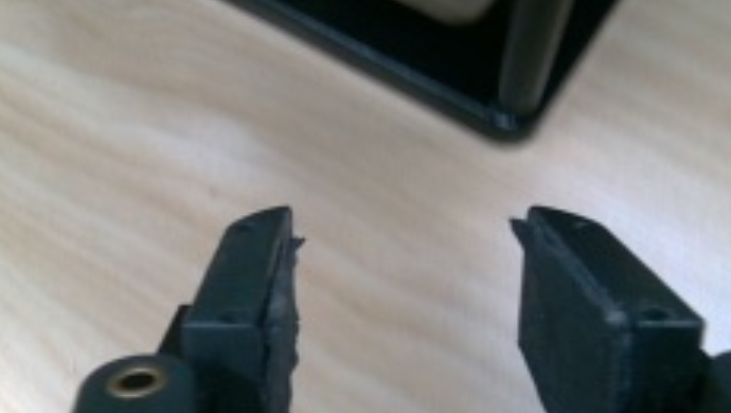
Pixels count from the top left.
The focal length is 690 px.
Checking: how far is the spot at pixel (595,201) from my camera right now, in centimetres? Digits only.
23.6
checking depth order, the spot at pixel (319,192) or the spot at pixel (595,328) nearer the camera?
spot at pixel (595,328)
How far off is the spot at pixel (481,128) from whoever took this picture, in centimetres? Digits only.
24.4
From where this photo was taken, how far away is the spot at pixel (529,176), in centimetres? Digits only.
24.1
I need to know: is the spot at pixel (459,306) over 10 cm from the camera? (Y/N)
Y
What's the straight distance from the spot at pixel (319,192) over to the spot at pixel (595,328), in centimetres? Digits only.
17.2
What's the distance from my viewpoint to the spot at pixel (551,122), in centimetres? Digits only.
25.0
